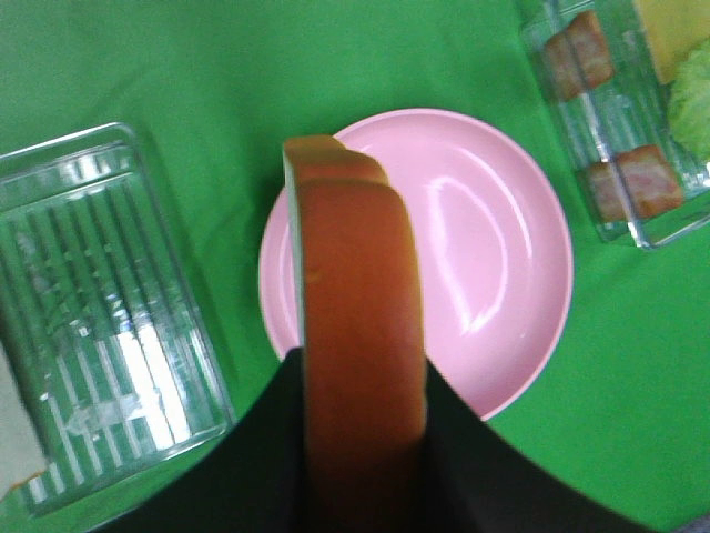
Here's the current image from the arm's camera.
**How much farther away does the spot at pixel (595, 481) sit than the spot at pixel (139, 399)? A rough figure will do. Don't use digits.**
seven centimetres

**The spot at pixel (206, 352): how much farther than the spot at pixel (576, 500)? A rough figure will do. Don't use digits.**
twenty-eight centimetres

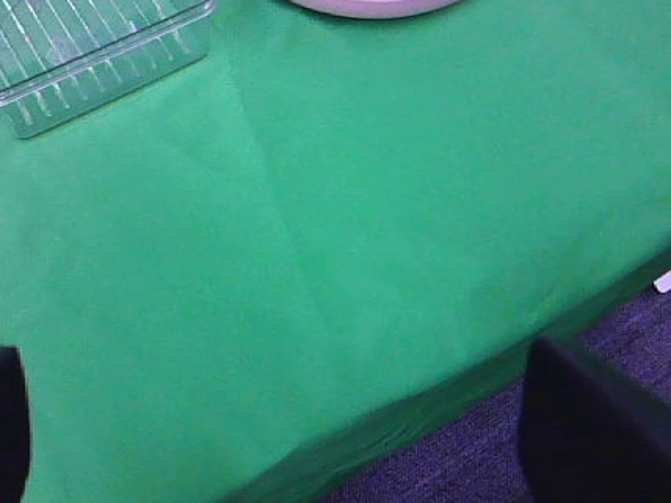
**The spot at pixel (94, 293): how much farther than the spot at pixel (626, 502)? A rough figure will do. Don't use digits.**
twenty-eight centimetres

